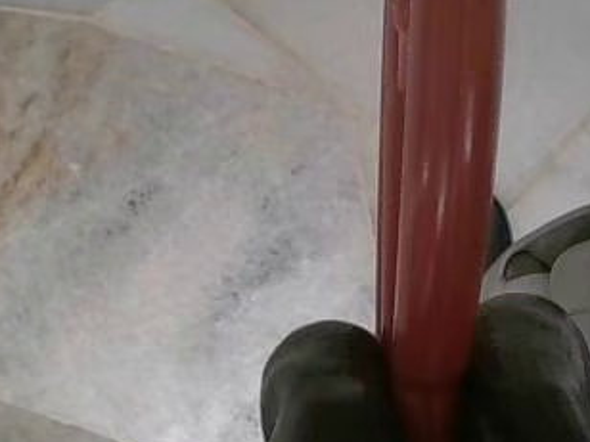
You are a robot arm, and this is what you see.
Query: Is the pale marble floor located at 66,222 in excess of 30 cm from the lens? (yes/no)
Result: Yes.
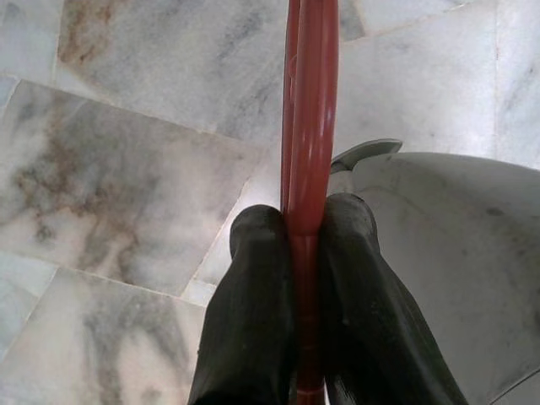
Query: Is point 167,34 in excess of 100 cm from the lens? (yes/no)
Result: No.
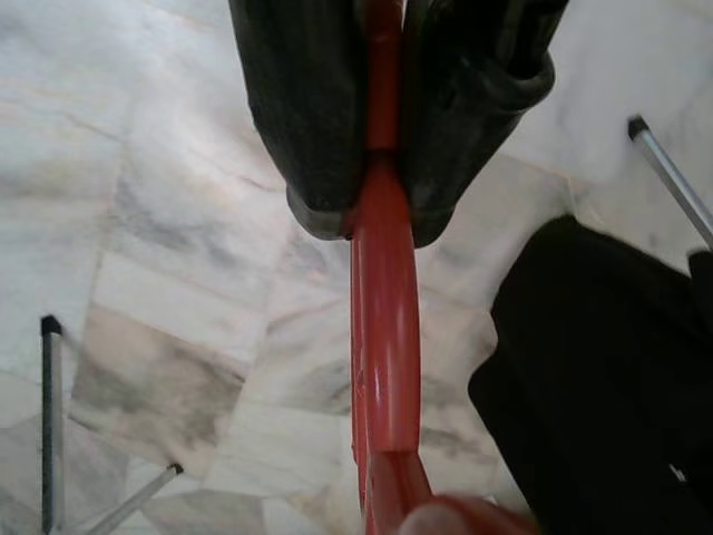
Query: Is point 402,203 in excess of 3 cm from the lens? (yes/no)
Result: Yes.
